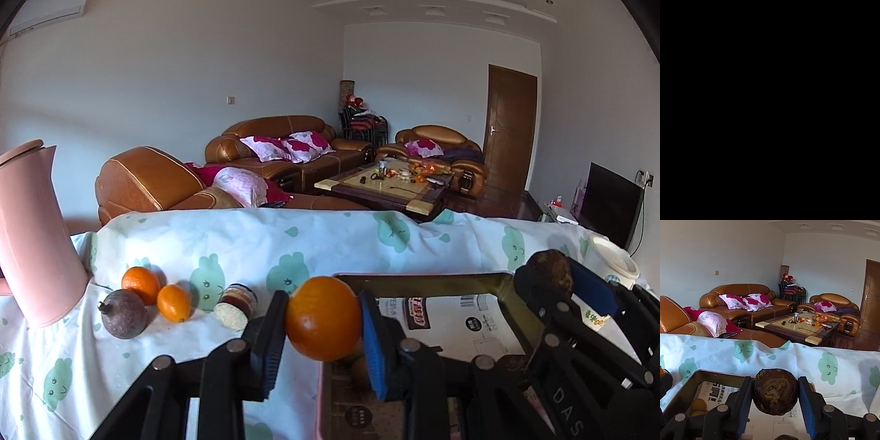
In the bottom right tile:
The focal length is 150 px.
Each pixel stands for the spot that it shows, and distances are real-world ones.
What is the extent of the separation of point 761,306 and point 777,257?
2.304m

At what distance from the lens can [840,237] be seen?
10.991 feet

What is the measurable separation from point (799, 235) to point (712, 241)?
2991mm

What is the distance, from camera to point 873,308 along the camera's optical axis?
3.397m

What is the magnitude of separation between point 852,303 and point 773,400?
401.8 cm

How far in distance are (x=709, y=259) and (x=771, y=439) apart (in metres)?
2.966

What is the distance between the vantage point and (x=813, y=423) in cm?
6.3

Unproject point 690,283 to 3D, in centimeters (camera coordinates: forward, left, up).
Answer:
(223.0, 141.0, 86.7)

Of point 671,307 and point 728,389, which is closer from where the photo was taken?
point 728,389

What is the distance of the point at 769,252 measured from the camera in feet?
12.484

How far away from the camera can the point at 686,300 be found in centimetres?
225.9

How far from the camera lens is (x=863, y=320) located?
362.5 cm

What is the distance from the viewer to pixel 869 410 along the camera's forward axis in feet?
0.642

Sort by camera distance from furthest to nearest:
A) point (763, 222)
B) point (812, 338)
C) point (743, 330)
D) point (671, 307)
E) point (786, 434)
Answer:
point (763, 222)
point (743, 330)
point (812, 338)
point (671, 307)
point (786, 434)

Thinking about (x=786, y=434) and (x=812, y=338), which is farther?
(x=812, y=338)

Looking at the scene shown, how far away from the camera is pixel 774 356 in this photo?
0.270 metres

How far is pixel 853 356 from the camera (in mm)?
280

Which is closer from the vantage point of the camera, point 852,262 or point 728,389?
point 728,389

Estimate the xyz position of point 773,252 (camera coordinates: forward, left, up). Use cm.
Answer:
(395.3, -8.4, 237.1)

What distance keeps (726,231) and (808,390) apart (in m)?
3.371

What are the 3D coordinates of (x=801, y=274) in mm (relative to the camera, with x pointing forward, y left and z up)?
(4275, -986, 1756)

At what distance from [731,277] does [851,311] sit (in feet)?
9.462

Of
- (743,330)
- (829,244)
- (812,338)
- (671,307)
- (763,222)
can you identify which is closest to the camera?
(671,307)
